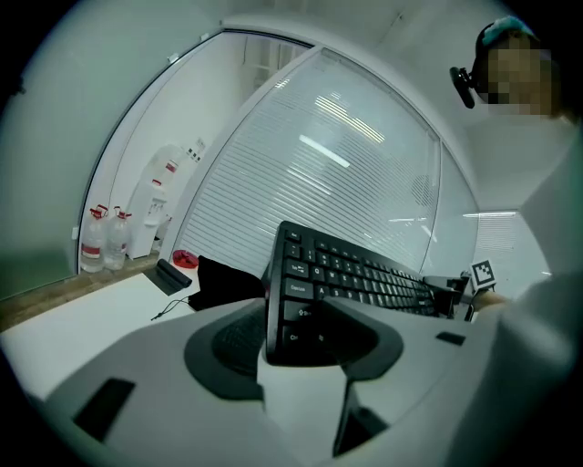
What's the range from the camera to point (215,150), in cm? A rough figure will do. 45 cm.
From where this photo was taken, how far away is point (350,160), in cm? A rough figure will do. 57 cm.
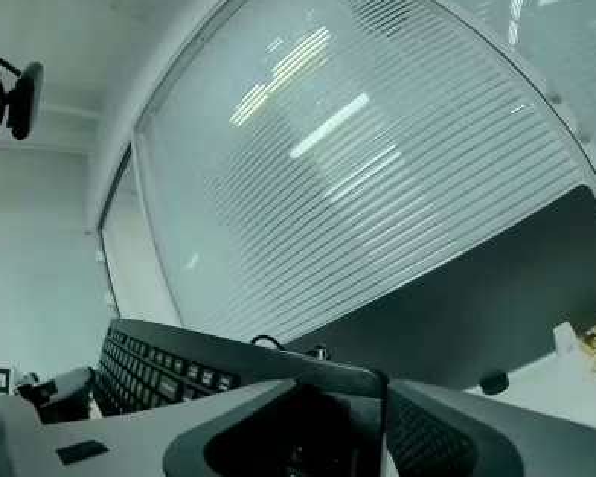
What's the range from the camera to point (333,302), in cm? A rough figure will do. 50 cm.
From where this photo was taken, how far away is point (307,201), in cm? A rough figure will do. 55 cm.
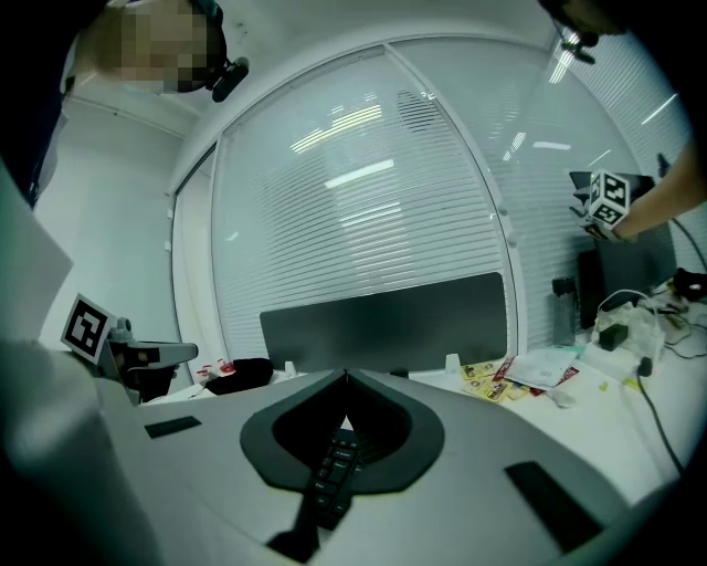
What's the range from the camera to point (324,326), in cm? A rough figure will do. 51 cm.
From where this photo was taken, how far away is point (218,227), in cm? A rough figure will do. 76 cm.
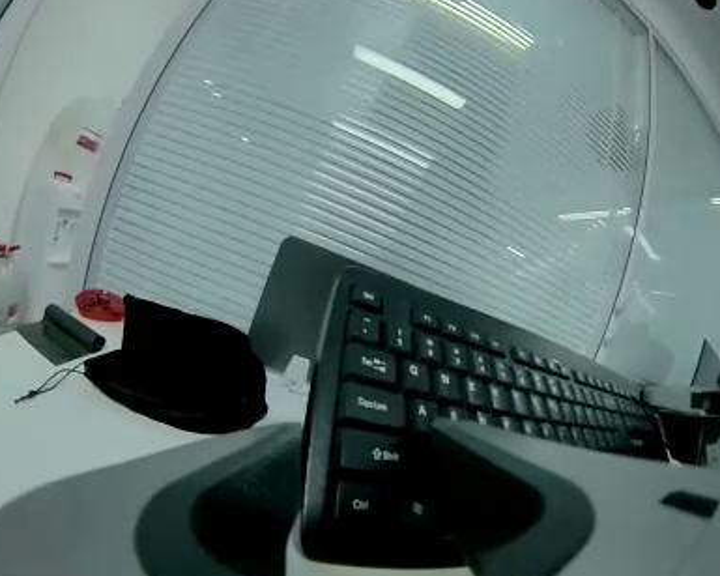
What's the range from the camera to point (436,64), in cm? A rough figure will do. 50 cm.
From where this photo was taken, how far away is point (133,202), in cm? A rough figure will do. 44 cm.
